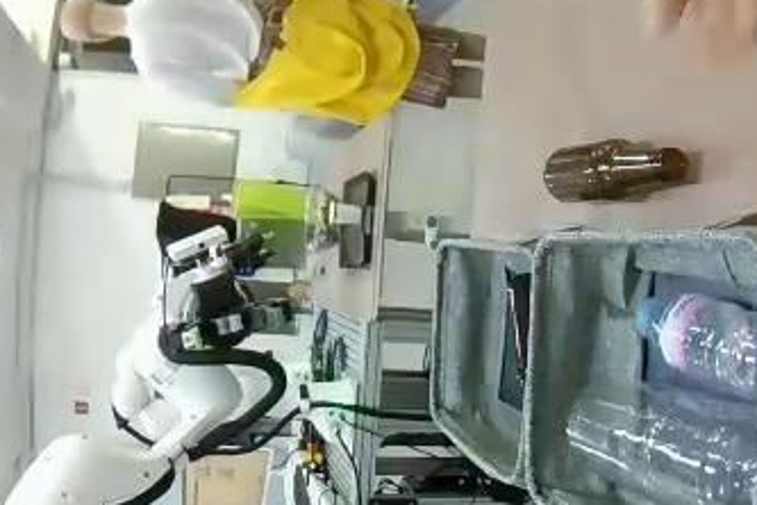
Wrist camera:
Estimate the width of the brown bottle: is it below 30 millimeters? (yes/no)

no

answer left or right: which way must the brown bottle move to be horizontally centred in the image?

left

